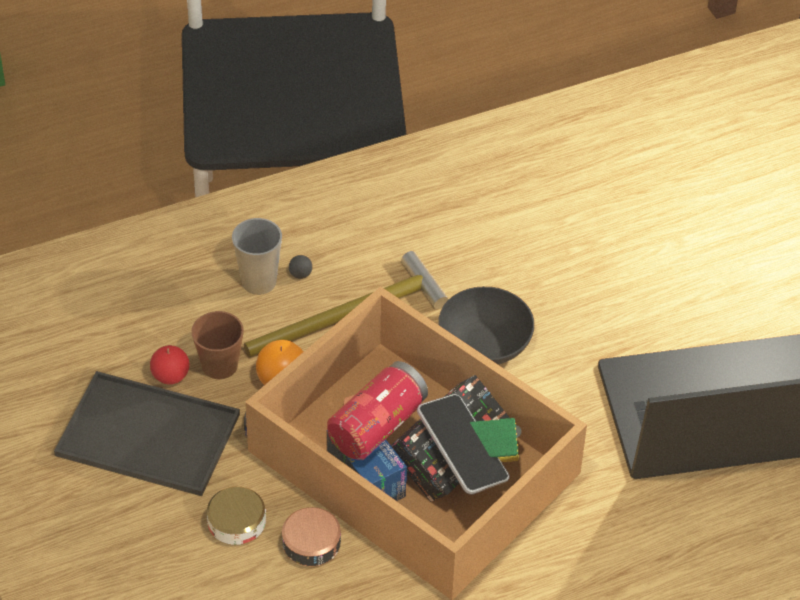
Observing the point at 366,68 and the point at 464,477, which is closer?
the point at 464,477

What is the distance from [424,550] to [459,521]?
0.134m

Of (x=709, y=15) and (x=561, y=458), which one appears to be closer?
(x=561, y=458)

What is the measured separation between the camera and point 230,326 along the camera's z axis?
10.996ft

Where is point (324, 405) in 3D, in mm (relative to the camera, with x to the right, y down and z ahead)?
(-116, 161, 3327)

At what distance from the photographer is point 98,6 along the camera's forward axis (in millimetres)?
5213

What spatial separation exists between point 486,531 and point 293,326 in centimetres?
52.4

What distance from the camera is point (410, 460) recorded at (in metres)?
3.178

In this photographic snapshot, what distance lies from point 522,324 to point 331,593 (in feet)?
1.861

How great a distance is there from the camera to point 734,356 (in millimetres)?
3393

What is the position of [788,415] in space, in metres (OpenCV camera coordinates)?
(0.566, 0.168, 3.170)

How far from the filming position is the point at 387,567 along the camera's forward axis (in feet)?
10.302

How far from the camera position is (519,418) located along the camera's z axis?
3258mm

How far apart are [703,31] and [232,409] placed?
2274 mm

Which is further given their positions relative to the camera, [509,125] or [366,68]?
[366,68]

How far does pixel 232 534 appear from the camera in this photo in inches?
123.47

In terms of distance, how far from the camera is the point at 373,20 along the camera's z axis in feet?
14.816
